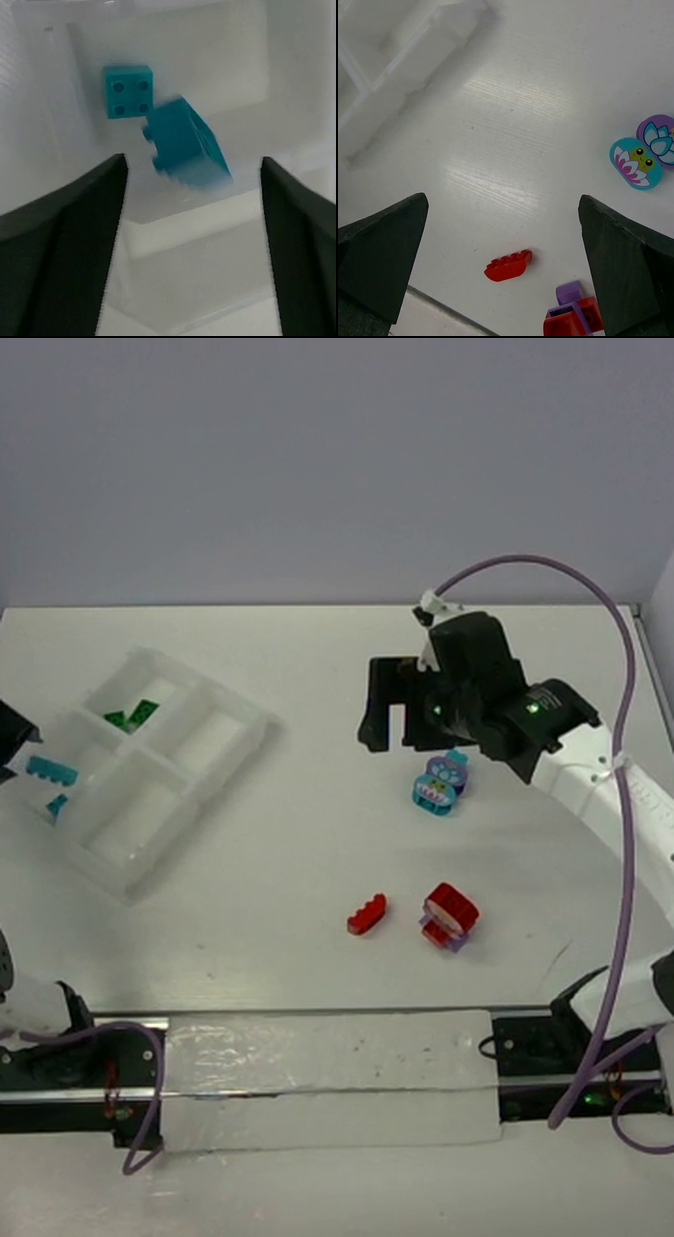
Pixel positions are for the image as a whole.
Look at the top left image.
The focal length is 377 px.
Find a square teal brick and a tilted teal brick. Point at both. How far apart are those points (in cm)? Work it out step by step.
Square teal brick: at (129, 91), depth: about 25.1 cm
Tilted teal brick: at (186, 144), depth: about 23.1 cm
Offset in the image plane: about 5.2 cm
Depth offset = 25.1 - 23.1 = 2.0 cm
Distance = sqrt(offset in the image plane^2 + depth offset^2) = sqrt(5.2^2 + 2.0^2) = 5.6 cm
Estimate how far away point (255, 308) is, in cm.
42.7
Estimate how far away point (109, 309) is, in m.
0.344
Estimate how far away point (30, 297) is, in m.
0.070
